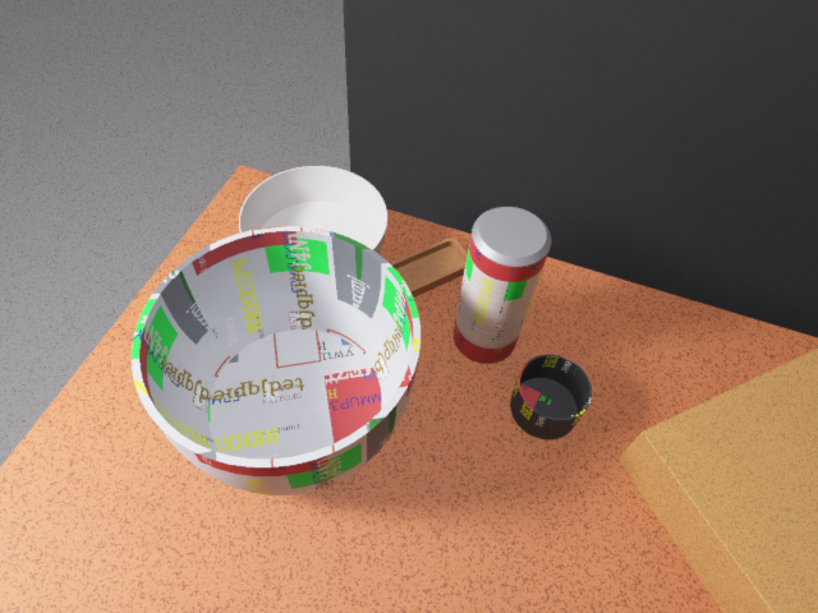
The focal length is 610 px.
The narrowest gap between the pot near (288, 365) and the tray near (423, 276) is 57 millimetres.
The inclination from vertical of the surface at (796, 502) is 90 degrees.
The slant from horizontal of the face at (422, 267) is 0 degrees.
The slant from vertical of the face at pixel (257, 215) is 10 degrees.
